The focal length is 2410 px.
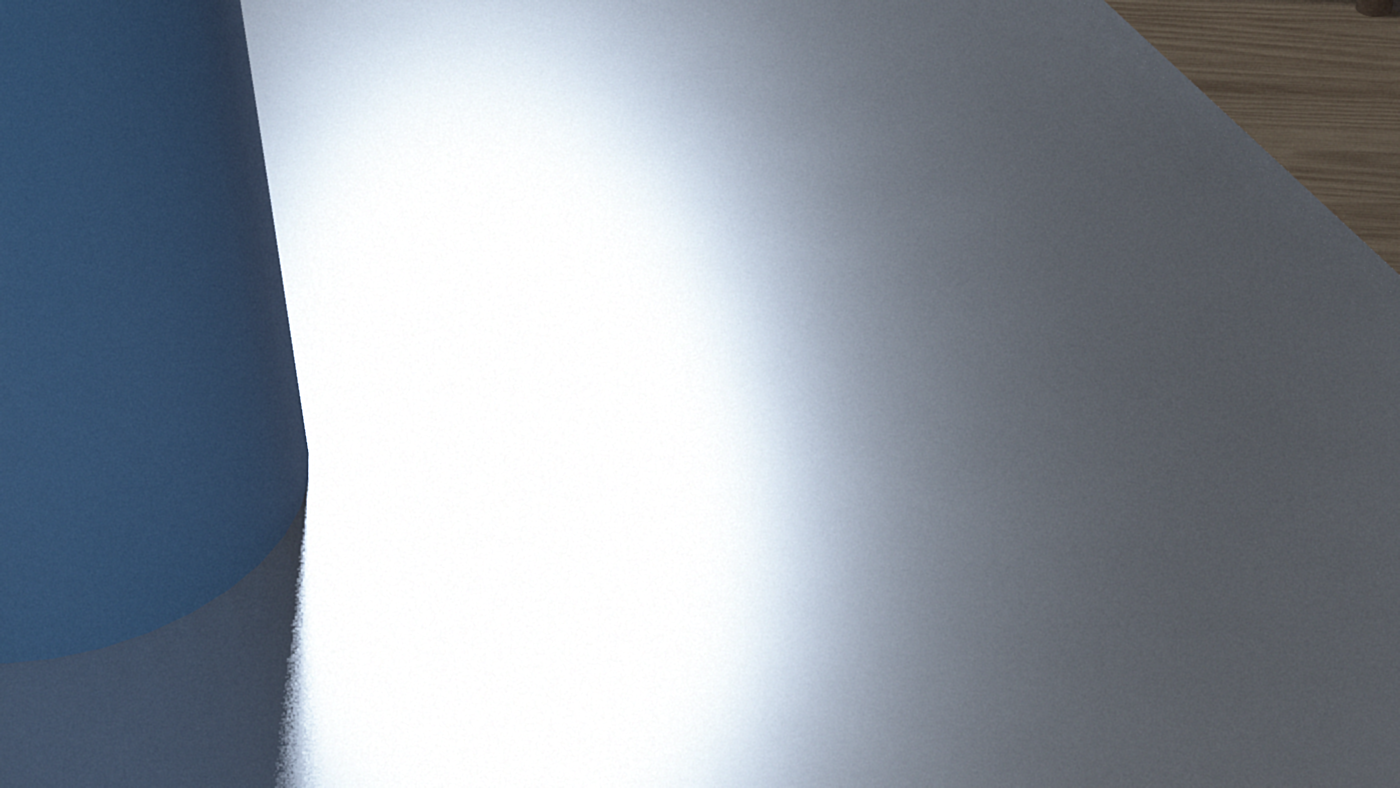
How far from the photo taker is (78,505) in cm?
30.9

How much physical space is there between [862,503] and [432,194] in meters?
0.110

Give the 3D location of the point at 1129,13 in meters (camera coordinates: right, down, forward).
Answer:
(0.337, -0.299, 1.890)

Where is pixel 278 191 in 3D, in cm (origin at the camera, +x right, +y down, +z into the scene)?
(-7.3, -3.5, 41.6)

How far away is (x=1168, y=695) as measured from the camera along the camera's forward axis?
0.311 metres

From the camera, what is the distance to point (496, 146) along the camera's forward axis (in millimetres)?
426

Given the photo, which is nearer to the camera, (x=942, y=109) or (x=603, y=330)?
(x=603, y=330)

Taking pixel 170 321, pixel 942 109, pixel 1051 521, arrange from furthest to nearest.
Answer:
1. pixel 942 109
2. pixel 1051 521
3. pixel 170 321

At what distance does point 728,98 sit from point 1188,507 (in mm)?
135

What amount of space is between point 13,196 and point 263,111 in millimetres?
159

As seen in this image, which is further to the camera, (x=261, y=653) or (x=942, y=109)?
(x=942, y=109)

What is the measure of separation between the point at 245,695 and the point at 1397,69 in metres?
1.628

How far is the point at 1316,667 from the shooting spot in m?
0.315

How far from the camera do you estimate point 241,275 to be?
0.315m

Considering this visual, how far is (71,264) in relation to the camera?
29.0cm

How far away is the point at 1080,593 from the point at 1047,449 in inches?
1.26

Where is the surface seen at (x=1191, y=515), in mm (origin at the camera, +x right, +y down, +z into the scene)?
(69, 17, 340)

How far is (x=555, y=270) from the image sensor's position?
0.394m

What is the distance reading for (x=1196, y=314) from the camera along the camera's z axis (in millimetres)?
380

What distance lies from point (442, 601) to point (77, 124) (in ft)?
0.280

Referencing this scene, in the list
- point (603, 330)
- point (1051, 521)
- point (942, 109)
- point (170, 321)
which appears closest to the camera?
point (170, 321)

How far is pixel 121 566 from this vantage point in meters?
0.317

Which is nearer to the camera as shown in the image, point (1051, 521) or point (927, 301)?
point (1051, 521)
